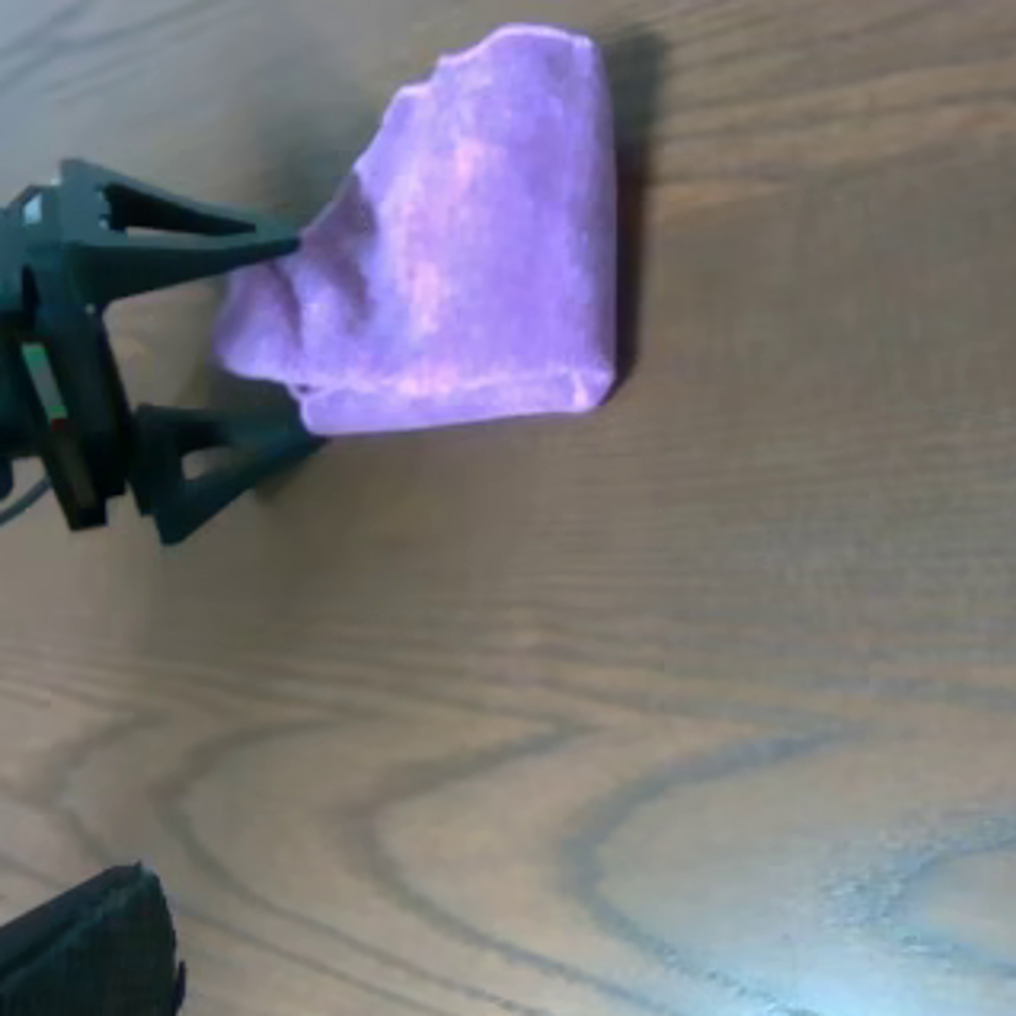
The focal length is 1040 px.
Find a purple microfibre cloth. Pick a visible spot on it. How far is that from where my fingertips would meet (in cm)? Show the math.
Where the fingertips would meet: at (652, 948), depth ≈ 9.5 cm
Purple microfibre cloth: at (426, 321), depth ≈ 36.6 cm
Ahead = object depth - fingertip depth = 36.6 - 9.5 = 27.1 cm
Right of the fingertips ≈ -8.1 cm
Down from the fingertips ≈ -12.2 cm
Distance = √(ahead² + right² + down²) = √(27.1² + (-8.1)² + (-12.2)²) = 30.8 cm
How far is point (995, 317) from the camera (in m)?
0.294
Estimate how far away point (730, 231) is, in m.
0.348
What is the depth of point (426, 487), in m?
0.393
